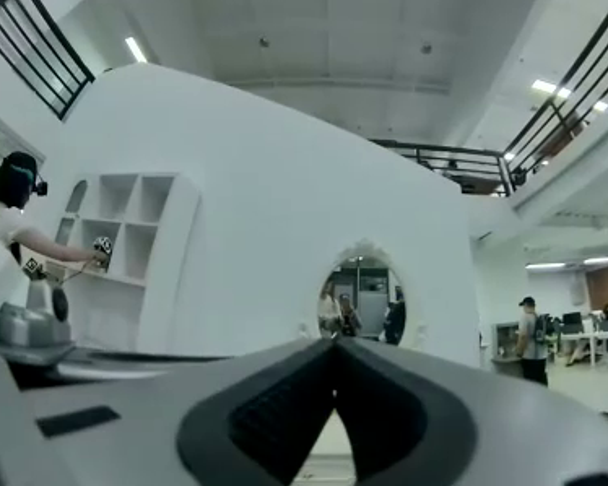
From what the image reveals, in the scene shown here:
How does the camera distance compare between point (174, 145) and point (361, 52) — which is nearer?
point (174, 145)

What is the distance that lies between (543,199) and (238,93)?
11.285ft

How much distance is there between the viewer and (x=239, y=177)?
4.815 feet

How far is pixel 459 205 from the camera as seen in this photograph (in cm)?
128.1

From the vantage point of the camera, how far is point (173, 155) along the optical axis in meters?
1.587

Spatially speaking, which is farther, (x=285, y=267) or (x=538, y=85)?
(x=538, y=85)

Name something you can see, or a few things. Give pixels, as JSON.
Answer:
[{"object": "mirror", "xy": [361, 296]}]

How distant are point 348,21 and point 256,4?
161.8 cm

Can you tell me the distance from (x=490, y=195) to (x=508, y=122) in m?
2.669

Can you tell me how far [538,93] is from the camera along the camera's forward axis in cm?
283.8

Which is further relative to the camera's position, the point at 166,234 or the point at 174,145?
the point at 174,145

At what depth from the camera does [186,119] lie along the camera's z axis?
168.1 cm

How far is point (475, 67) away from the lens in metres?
2.963

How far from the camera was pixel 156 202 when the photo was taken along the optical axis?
1.346 meters

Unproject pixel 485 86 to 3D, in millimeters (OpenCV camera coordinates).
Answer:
(3058, -2652, 3004)

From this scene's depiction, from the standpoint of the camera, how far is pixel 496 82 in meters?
2.737

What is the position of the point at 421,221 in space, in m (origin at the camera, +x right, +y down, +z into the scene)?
(0.653, -0.110, 1.261)

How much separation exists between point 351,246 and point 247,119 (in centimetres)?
115.4
